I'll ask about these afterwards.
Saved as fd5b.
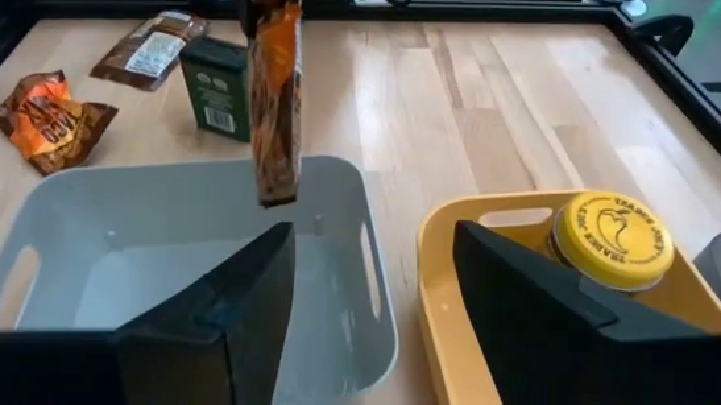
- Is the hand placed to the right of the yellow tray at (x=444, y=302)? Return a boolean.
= False
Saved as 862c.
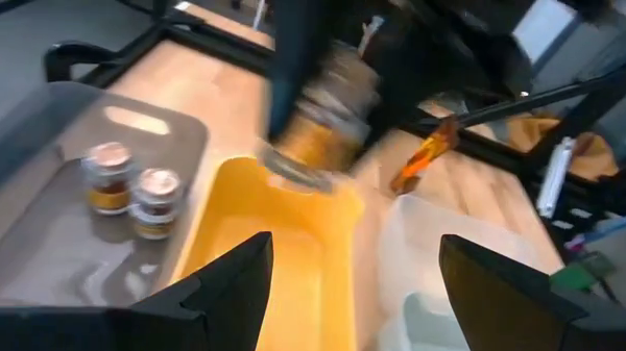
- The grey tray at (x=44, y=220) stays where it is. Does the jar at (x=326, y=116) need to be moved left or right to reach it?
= left
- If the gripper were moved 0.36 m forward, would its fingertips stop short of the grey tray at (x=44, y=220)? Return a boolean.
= False
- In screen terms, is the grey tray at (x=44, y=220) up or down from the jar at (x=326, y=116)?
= down
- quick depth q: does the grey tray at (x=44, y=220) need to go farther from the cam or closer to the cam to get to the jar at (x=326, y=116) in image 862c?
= closer
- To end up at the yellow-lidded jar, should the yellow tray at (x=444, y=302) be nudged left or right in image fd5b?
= right
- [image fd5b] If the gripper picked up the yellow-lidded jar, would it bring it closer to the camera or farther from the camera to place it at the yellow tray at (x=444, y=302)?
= farther
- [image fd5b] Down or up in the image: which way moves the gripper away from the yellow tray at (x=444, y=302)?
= up
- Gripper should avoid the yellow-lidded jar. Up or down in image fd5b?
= up
